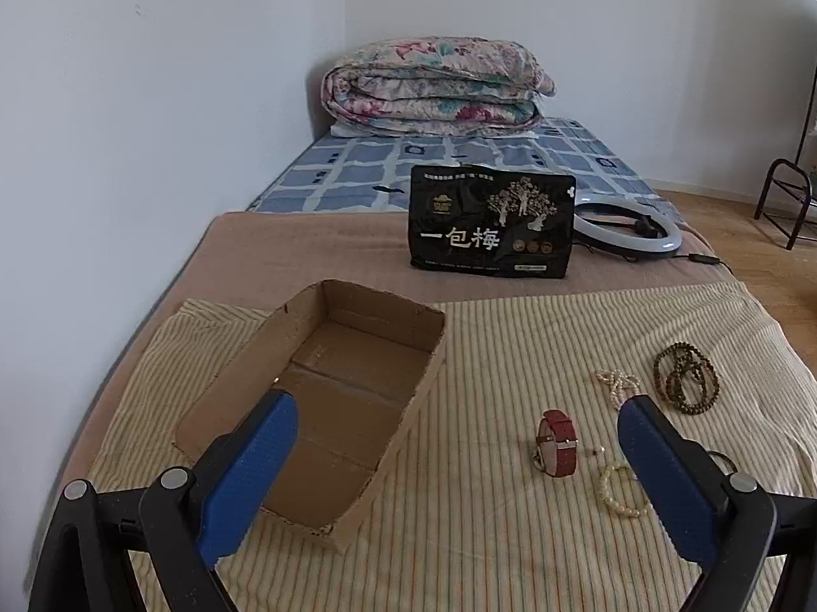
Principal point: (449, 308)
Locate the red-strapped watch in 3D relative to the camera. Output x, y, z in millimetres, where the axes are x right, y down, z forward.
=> 83, 128, 303
